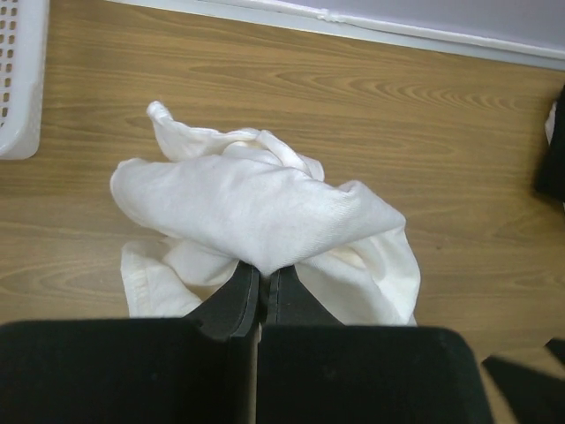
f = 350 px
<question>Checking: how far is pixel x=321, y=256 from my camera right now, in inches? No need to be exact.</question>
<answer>6</answer>
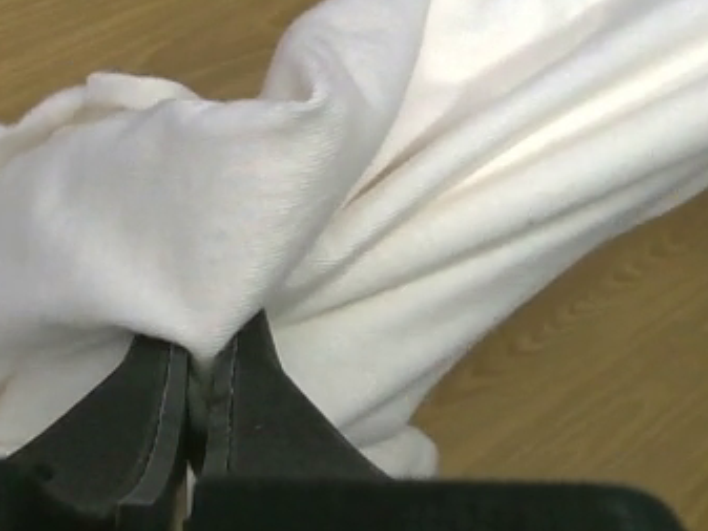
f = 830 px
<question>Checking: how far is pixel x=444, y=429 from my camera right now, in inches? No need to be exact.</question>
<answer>21</answer>
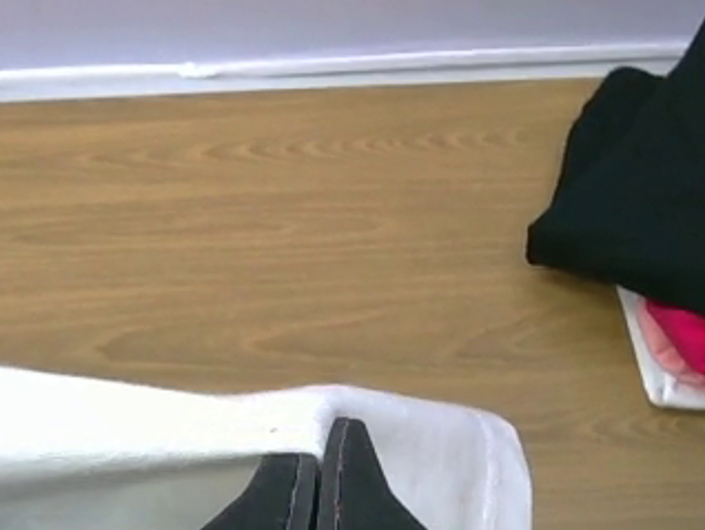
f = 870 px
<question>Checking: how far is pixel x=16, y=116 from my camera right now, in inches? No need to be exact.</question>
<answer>29</answer>
